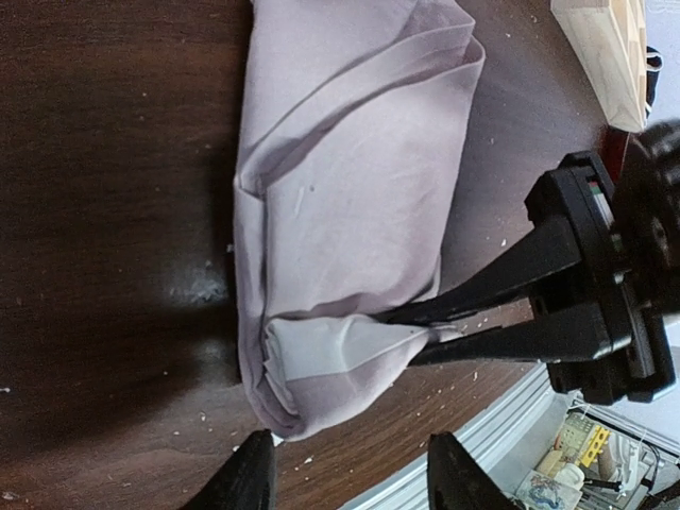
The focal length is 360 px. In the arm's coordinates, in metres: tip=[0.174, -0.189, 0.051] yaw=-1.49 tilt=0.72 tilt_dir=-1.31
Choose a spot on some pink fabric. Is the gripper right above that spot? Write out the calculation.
Pink fabric: at (359, 85)
Going straight down, the gripper lands at: (324, 423)
Offset right in the image ≈ 0.035 m
Offset up in the image ≈ 0.102 m
Image right, in the arm's axes = (cos(yaw), sin(yaw)) = (cos(-1.49), sin(-1.49)) = (0.081, -0.997)
Image up, in the arm's axes = (-sin(yaw), cos(yaw)) = (0.997, 0.081)
Move = offset right * image right + offset up * image up = 0.035 * (0.081, -0.997) + 0.102 * (0.997, 0.081) = (0.105, -0.027) m
New position = tip + move = (0.174, -0.189) + (0.105, -0.027) = (0.279, -0.216) m
Distance to move = sqrt(0.105^2 + (-0.027)^2) = 0.108 m
Lined up (within 0.02 m)? 0.108 >= 0.02, so no
